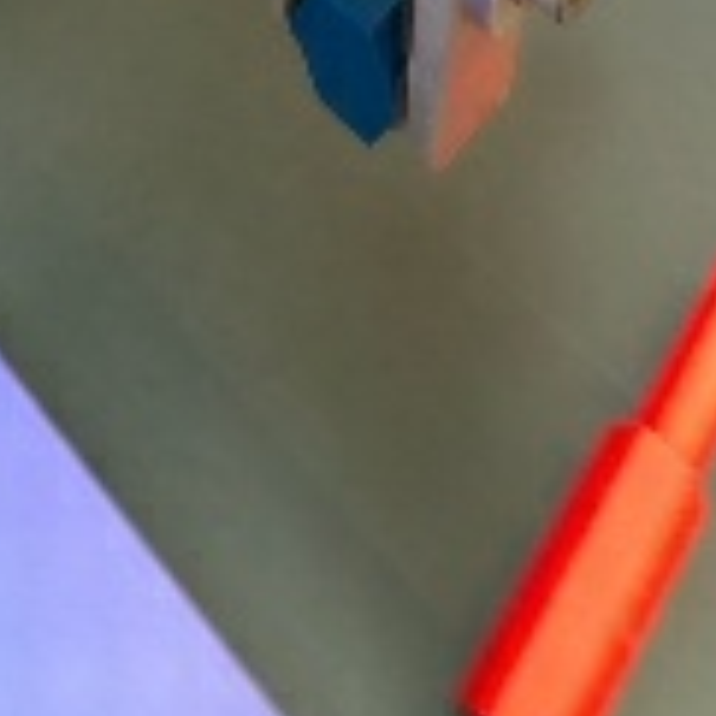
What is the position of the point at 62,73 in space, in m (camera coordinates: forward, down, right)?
(0.246, -0.058, -0.081)

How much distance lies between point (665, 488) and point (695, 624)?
27 mm

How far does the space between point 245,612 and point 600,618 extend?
0.237ft

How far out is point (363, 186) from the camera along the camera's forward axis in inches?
9.18

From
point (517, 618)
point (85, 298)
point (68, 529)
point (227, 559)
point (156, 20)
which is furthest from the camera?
point (156, 20)

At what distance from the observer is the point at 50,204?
233 mm

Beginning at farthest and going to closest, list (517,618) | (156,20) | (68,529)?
(156,20) > (517,618) > (68,529)

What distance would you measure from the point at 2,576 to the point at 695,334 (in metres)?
0.143

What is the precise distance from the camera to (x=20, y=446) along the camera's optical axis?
155 millimetres

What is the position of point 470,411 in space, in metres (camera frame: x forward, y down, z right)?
(0.214, 0.009, 0.025)

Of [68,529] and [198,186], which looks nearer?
[68,529]

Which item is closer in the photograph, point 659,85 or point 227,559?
point 227,559

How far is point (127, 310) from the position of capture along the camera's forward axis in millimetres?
223

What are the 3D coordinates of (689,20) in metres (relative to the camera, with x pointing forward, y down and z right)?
(0.248, -0.069, 0.090)

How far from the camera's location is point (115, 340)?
0.724 feet

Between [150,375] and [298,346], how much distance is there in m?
0.035

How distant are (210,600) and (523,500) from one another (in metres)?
0.070

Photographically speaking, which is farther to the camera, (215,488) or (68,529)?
(215,488)

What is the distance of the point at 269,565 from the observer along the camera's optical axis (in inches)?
8.01

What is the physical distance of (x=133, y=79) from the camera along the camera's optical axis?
245 millimetres

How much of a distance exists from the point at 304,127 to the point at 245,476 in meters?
0.072

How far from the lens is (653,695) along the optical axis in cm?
19.4

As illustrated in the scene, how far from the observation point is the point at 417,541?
8.05 inches
